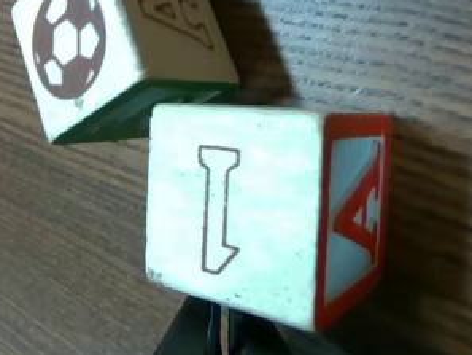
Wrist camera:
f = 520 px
Longest side of the cube located at (266, 174) — how long? Use mm.

around 40 mm

Estimate the distance between the camera and the cube located at (266, 174). Use mm.

around 71 mm

Along the viewing direction, how far away is the circle? Use mm.

around 95 mm

How wide is the cube located at (266, 174) from the gripper's point of view? Use mm.

around 29 mm

